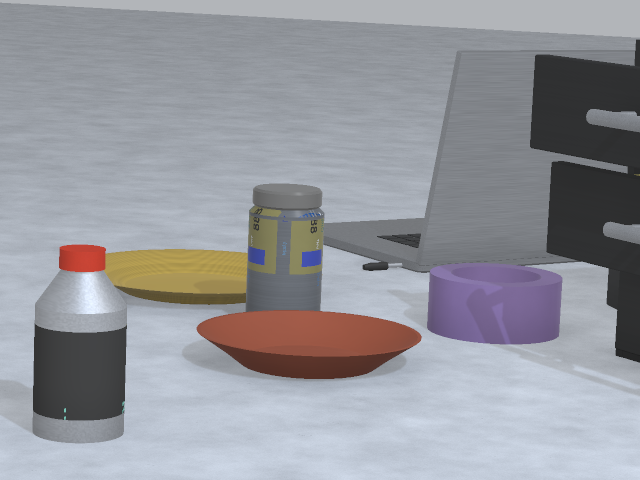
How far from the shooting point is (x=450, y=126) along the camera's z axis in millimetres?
1989

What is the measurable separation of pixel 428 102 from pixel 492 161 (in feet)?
5.88

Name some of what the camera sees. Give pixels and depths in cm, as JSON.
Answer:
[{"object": "jar", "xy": [285, 248], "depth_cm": 172.8}]

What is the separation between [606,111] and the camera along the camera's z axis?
1478 millimetres

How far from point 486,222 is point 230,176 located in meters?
0.69

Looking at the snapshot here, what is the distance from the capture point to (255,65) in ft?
14.74

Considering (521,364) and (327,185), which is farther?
(327,185)

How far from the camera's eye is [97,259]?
136.0cm

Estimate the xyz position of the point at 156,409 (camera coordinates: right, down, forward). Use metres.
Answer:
(-0.113, 0.117, 1.457)

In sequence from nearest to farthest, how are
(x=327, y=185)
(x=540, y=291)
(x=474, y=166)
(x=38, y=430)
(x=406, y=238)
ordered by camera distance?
1. (x=38, y=430)
2. (x=540, y=291)
3. (x=474, y=166)
4. (x=406, y=238)
5. (x=327, y=185)

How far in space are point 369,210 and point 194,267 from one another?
0.50 meters

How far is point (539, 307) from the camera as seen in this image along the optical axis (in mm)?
1730

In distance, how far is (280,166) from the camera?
9.224 ft

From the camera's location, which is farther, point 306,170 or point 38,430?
point 306,170

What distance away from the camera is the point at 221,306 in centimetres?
183.3

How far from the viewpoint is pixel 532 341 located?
173.1 centimetres

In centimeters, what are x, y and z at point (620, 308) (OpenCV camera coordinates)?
(23.8, 5.4, 167.3)

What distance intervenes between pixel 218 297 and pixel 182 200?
648 millimetres
